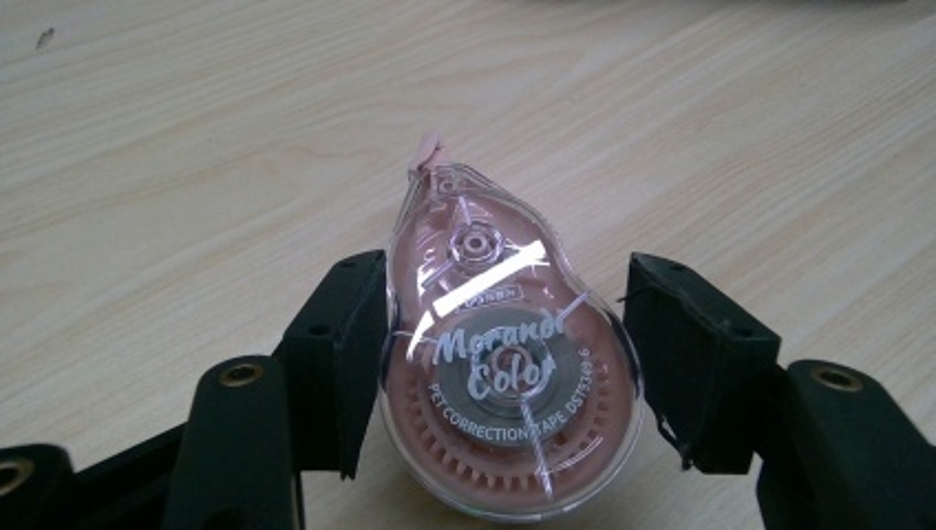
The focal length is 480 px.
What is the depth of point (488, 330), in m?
0.08
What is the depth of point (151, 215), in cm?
15.9
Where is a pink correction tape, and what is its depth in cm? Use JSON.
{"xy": [511, 391], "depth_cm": 7.9}
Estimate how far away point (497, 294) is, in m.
0.09
